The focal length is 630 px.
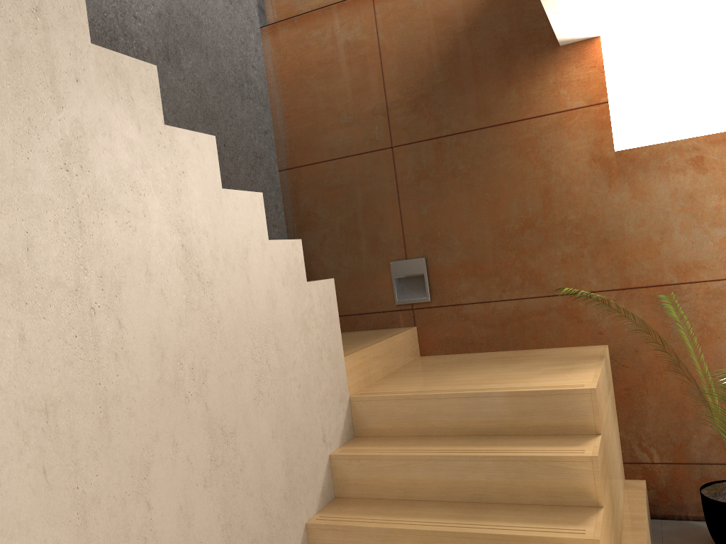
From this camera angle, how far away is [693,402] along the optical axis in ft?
10.4

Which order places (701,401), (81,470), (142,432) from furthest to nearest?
(701,401) → (142,432) → (81,470)

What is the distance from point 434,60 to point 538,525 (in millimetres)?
2552

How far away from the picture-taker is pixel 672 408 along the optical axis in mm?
3211

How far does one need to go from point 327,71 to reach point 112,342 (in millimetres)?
2694

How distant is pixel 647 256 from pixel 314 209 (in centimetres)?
194

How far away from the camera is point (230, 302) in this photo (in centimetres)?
211

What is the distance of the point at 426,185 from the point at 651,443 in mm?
1838

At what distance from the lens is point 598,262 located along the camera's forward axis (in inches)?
130

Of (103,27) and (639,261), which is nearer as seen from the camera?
(103,27)

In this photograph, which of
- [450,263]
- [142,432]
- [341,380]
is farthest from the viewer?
[450,263]

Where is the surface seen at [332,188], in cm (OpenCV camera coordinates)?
(-19, -52, 391)

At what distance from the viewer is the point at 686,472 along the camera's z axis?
3201mm

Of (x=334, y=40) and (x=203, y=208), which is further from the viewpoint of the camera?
(x=334, y=40)

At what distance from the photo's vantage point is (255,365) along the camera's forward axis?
2198 millimetres

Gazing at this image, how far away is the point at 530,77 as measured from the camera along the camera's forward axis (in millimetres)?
3394

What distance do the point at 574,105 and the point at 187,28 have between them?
2.10m

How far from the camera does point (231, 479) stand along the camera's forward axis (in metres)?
2.01

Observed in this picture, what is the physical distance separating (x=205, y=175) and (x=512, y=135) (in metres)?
1.97

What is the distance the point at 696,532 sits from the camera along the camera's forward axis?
3083mm

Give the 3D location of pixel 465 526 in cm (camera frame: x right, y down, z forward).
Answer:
(35, 88, 217)

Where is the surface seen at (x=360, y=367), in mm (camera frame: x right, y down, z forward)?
(-12, 451, 2974)

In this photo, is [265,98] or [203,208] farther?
[265,98]
